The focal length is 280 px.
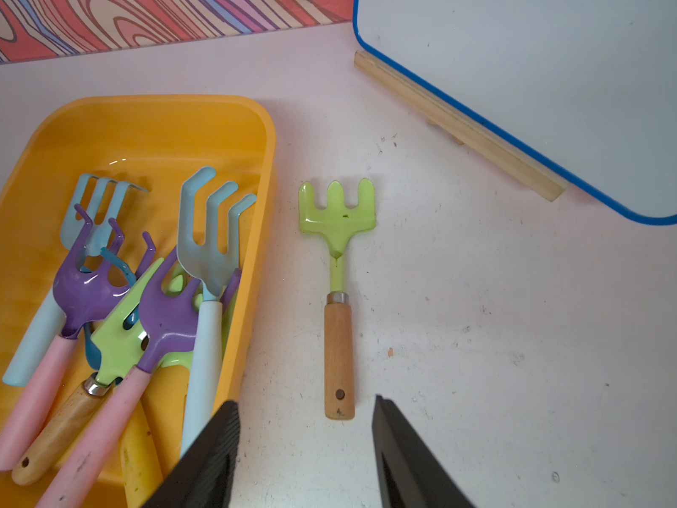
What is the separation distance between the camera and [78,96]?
1.193ft

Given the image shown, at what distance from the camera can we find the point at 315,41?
14.43 inches

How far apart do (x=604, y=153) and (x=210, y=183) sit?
33.1cm

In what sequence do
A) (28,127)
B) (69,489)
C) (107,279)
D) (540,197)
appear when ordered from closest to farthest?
1. (69,489)
2. (107,279)
3. (540,197)
4. (28,127)

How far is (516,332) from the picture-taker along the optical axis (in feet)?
0.79

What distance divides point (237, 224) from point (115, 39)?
0.40 metres

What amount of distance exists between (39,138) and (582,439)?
0.52m

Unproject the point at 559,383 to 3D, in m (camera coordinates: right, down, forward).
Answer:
(0.162, 0.090, 0.229)

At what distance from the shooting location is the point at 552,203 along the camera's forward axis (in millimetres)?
276

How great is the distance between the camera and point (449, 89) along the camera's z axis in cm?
26.0

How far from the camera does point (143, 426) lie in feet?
0.70

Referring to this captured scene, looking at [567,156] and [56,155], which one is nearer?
[567,156]

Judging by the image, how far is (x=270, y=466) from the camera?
214mm

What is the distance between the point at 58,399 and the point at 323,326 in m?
0.26

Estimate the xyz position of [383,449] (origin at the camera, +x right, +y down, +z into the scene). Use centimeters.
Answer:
(1.3, 5.4, 8.6)

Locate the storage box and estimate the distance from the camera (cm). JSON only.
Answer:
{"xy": [164, 100], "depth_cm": 25.4}

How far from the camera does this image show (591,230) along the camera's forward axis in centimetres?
26.7

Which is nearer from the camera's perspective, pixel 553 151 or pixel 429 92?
pixel 553 151
